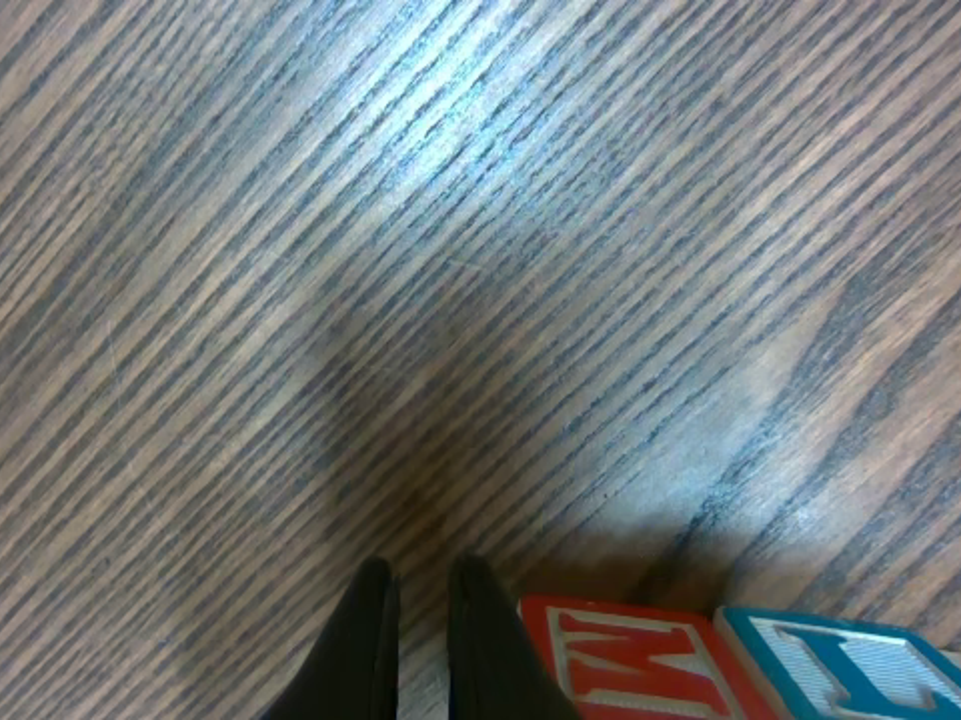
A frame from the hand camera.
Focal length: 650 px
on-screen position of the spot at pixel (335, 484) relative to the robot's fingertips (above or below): above
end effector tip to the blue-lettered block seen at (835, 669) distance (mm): 58
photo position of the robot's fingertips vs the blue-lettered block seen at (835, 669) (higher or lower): higher
